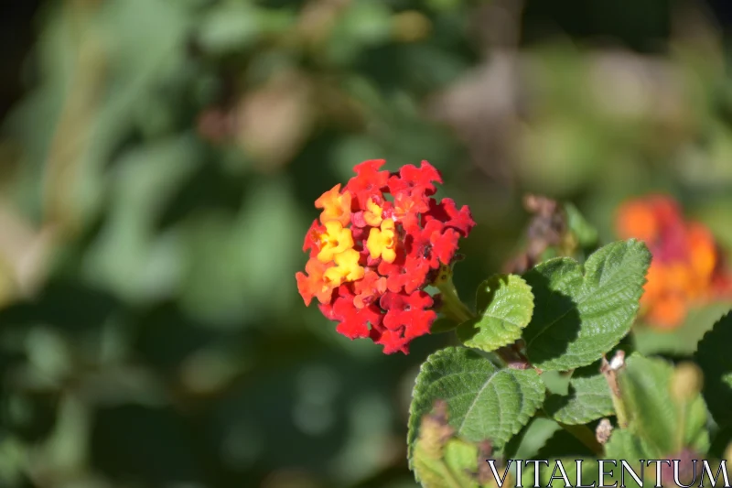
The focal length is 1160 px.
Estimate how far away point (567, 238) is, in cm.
23.8
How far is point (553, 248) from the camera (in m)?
0.233
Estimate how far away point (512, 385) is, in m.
0.187
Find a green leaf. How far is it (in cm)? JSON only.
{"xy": [475, 396], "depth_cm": 18.6}
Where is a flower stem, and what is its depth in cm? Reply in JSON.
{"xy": [468, 314], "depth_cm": 19.8}
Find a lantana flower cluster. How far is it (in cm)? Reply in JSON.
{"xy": [382, 253], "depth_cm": 18.8}
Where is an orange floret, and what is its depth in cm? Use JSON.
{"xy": [316, 282], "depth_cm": 19.5}
